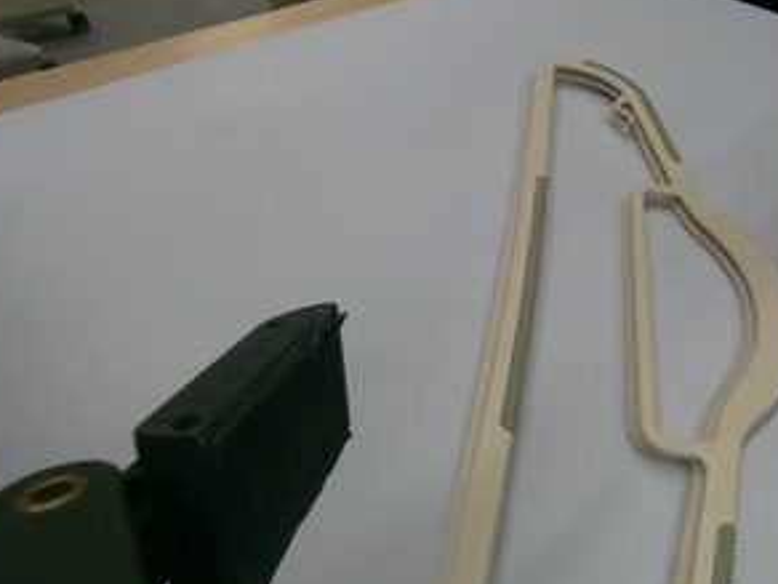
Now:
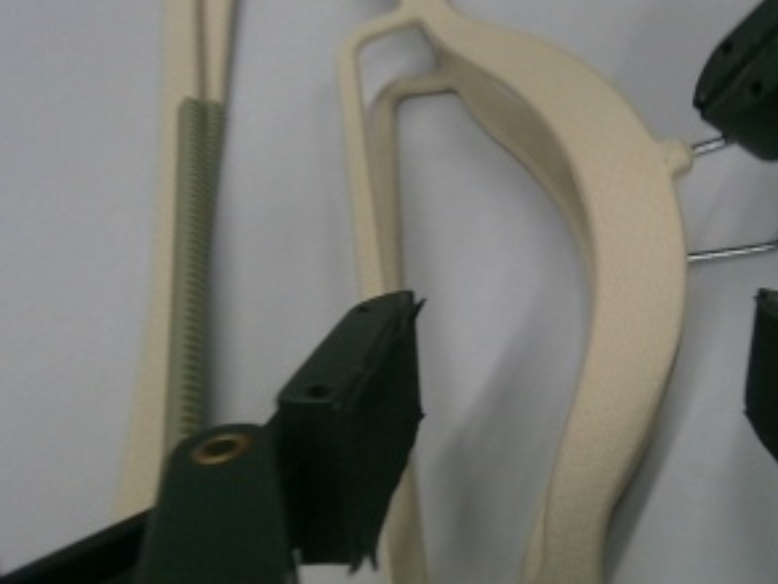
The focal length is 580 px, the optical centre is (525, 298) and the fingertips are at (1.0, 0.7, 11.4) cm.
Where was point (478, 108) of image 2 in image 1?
[706, 239]
